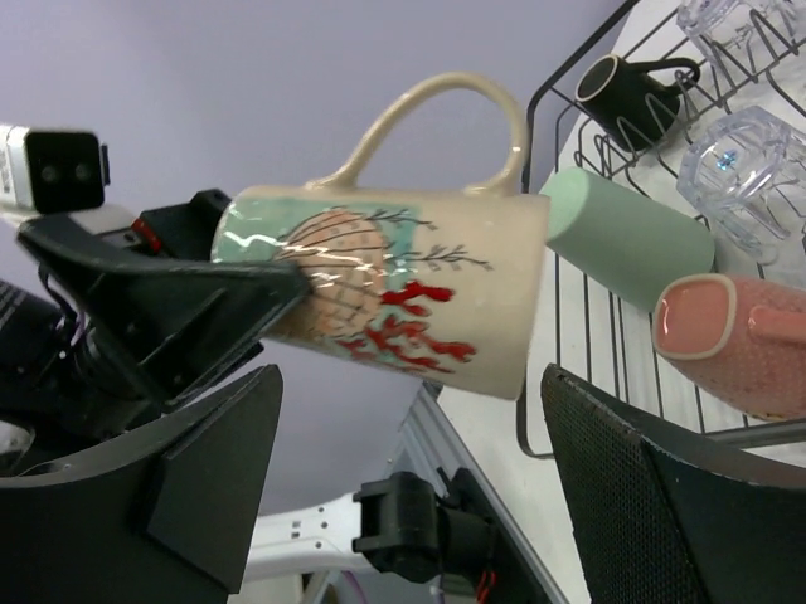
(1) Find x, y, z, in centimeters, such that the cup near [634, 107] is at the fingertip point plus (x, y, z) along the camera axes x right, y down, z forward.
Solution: (20.6, -20.6, 30.6)
